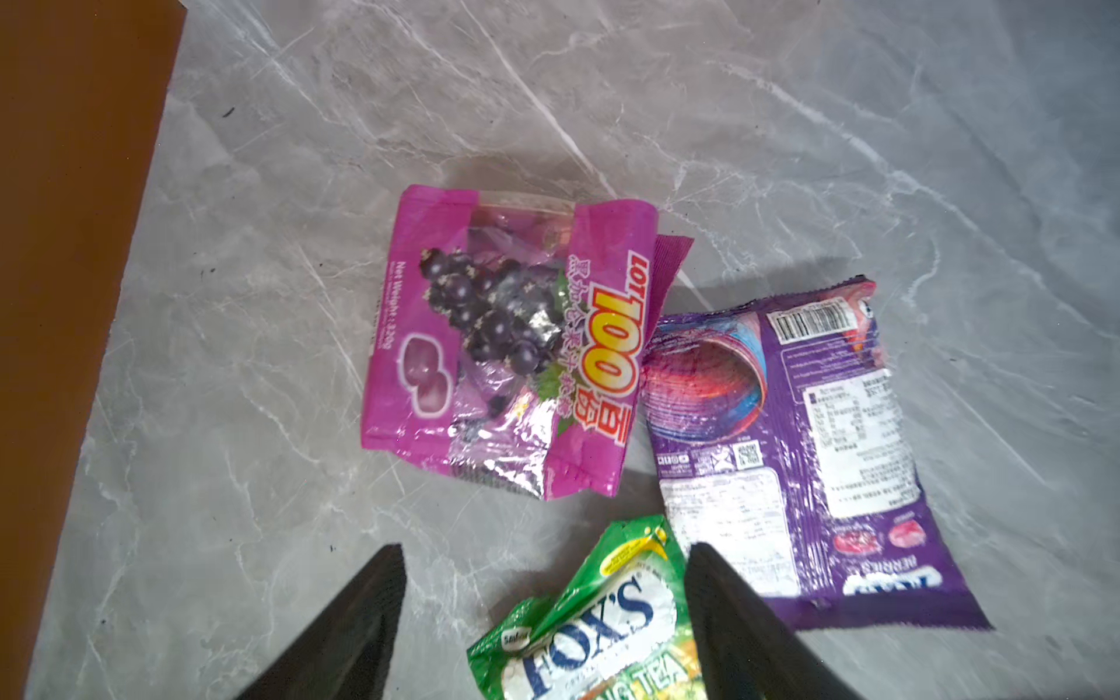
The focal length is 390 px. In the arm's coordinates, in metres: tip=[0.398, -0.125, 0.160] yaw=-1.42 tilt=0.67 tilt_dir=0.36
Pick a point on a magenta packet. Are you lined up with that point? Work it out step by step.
Magenta packet: at (527, 285)
Going straight down, the gripper lands at: (574, 495)
Error right in the image ≈ -0.020 m
Error up in the image ≈ 0.094 m
Image right, in the arm's axes = (cos(yaw), sin(yaw)) = (cos(-1.42), sin(-1.42)) = (0.150, -0.989)
Image up, in the arm's axes = (-sin(yaw), cos(yaw)) = (0.989, 0.150)
Move = error right × image right + error up × image up = -0.020 × (0.150, -0.989) + 0.094 × (0.989, 0.150) = (0.090, 0.034) m
Goal = tip + move = (0.398, -0.125) + (0.090, 0.034) = (0.488, -0.091) m
Distance to move = √(0.090² + 0.034²) = 0.096 m
Lined up (within 0.02 m)? 0.096 ≥ 0.02, so no
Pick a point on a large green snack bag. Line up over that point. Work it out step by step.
Large green snack bag: at (604, 643)
Going straight down, the gripper lands at: (574, 495)
Error right in the image ≈ 0.012 m
Error up in the image ≈ -0.069 m
Image right, in the arm's axes = (cos(yaw), sin(yaw)) = (cos(-1.42), sin(-1.42)) = (0.150, -0.989)
Image up, in the arm's axes = (-sin(yaw), cos(yaw)) = (0.989, 0.150)
Move = error right × image right + error up × image up = 0.012 × (0.150, -0.989) + (-0.069) × (0.989, 0.150) = (-0.066, -0.022) m
Goal = tip + move = (0.398, -0.125) + (-0.066, -0.022) = (0.332, -0.147) m
Distance to move = √((-0.066)² + (-0.022)²) = 0.070 m
Lined up to begin with (within 0.02 m)? 0.070 ≥ 0.02, so no
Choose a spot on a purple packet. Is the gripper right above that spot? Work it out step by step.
Purple packet: at (787, 475)
Going straight down, the gripper lands at: (574, 495)
Error right in the image ≈ 0.104 m
Error up in the image ≈ 0.010 m
Image right, in the arm's axes = (cos(yaw), sin(yaw)) = (cos(-1.42), sin(-1.42)) = (0.150, -0.989)
Image up, in the arm's axes = (-sin(yaw), cos(yaw)) = (0.989, 0.150)
Move = error right × image right + error up × image up = 0.104 × (0.150, -0.989) + 0.010 × (0.989, 0.150) = (0.025, -0.101) m
Goal = tip + move = (0.398, -0.125) + (0.025, -0.101) = (0.423, -0.226) m
Distance to move = √(0.025² + (-0.101)²) = 0.104 m
Lined up (within 0.02 m)? 0.104 ≥ 0.02, so no
